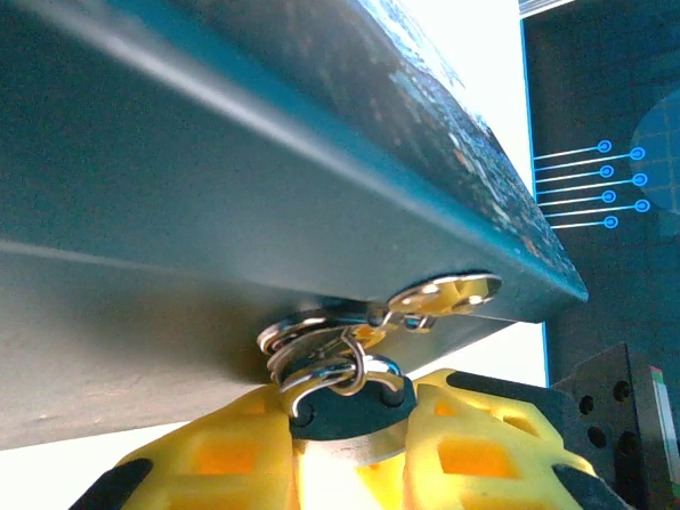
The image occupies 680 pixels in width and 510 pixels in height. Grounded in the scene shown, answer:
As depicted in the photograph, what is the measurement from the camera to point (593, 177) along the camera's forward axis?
64.3 centimetres

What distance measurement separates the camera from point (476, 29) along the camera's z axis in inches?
18.13

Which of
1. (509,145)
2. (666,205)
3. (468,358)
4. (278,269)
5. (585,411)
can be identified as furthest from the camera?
(666,205)

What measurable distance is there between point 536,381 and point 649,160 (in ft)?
1.131

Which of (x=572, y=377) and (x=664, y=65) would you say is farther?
(x=664, y=65)

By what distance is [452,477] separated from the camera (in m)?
0.059

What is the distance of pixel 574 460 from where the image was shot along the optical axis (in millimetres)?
63

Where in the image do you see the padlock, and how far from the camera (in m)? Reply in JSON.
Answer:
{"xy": [342, 401], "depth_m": 0.082}

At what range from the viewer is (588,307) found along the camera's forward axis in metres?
0.638

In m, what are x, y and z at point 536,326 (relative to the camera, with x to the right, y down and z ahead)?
(0.260, 0.095, 0.583)

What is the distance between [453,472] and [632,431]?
92 mm

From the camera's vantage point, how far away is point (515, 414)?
4.89 inches

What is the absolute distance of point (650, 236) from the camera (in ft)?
1.962

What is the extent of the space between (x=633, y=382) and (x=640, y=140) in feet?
2.017

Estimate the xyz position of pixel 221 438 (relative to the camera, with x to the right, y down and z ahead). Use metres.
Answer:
(-0.018, 0.028, 0.068)

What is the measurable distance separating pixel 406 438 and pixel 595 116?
0.721m

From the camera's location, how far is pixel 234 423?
0.243 ft

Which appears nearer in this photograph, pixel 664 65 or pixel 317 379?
pixel 317 379
